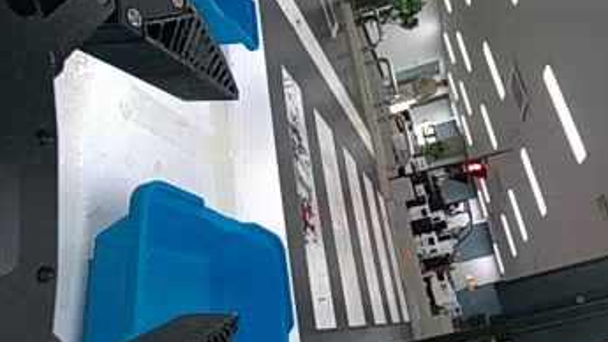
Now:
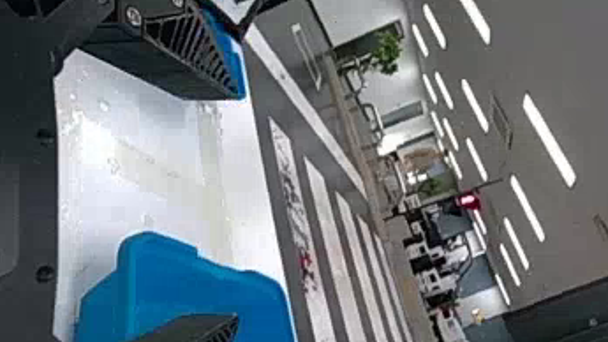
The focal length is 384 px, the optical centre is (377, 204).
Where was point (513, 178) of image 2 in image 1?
[523, 151]
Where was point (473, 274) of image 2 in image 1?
[471, 240]
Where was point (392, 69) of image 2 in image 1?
[412, 24]
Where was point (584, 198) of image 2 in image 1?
[591, 176]
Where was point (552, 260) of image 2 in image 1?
[551, 234]
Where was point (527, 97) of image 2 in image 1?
[548, 68]
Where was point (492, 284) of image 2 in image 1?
[489, 252]
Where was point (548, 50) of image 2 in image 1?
[578, 18]
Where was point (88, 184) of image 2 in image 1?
[102, 128]
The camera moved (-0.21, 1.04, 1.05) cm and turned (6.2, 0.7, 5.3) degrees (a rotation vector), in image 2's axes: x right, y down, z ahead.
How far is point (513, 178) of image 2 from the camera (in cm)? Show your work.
Same point in image 1: (523, 151)
Lens distortion: small
Corrected for the turn = (523, 151) rotated by (-6.2, -0.7, -5.3) degrees = (513, 180)
Shift in y = 180 − 178 = 2 px, too small to triangulate
Estimated depth ≈ 653.2 cm
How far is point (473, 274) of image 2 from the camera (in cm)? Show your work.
Same point in image 1: (471, 240)
Lens distortion: small
Corrected for the turn = (471, 240) rotated by (-6.2, -0.7, -5.3) degrees = (472, 273)
Shift in x = 472 − 473 = -1 px, too small to triangulate
Estimated depth ≈ 1014.3 cm
